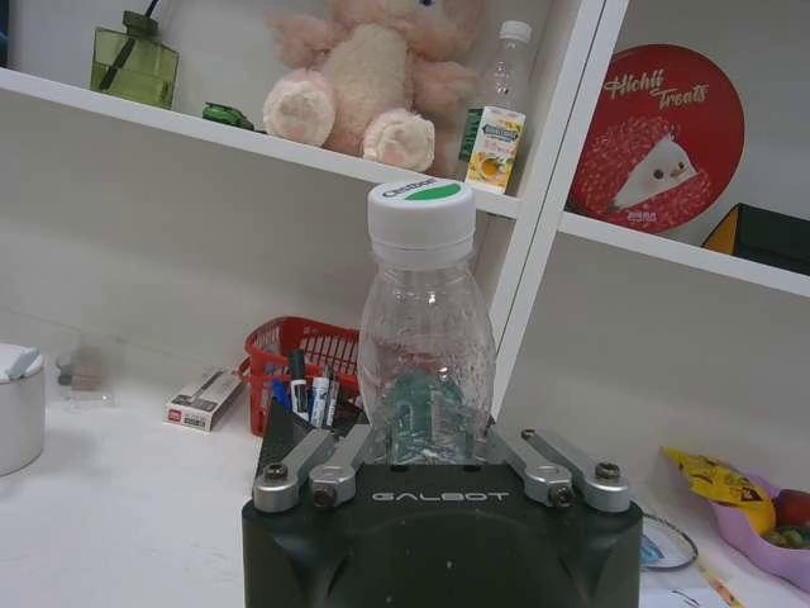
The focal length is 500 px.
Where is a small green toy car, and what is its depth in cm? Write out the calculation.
Position in the image: (228, 114)
Edges: (202, 109), (249, 121)
Apparent span = √((249 - 202)² + (121 - 109)²) = 49 px
Physical span ≈ 4.9 cm
Distance from the camera = focal length · physical span / apparent span = 500 · 4.9 / 49 = 50.0 cm
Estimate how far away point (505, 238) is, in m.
0.484
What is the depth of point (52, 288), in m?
0.730
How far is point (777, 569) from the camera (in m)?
0.563
